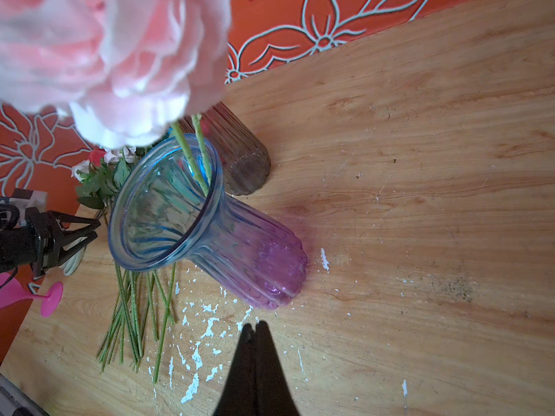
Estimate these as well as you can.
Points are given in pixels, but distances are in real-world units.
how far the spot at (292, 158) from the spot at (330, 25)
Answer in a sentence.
The distance of the spot at (292, 158) from the spot at (330, 25) is about 0.286 metres.
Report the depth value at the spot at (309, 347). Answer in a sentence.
The range from the camera to the spot at (309, 347) is 0.286 metres.
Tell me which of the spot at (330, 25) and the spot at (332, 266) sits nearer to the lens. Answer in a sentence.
Checking the spot at (330, 25) against the spot at (332, 266), the one with less depth is the spot at (332, 266).
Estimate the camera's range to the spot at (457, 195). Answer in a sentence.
The distance from the camera to the spot at (457, 195) is 0.296 metres.
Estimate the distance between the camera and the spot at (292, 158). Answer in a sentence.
The spot at (292, 158) appears at a camera distance of 0.410 metres.
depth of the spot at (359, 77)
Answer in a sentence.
The distance between the lens and the spot at (359, 77) is 0.427 metres.
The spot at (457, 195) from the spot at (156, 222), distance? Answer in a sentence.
The segment joining the spot at (457, 195) and the spot at (156, 222) has a length of 0.331 metres.
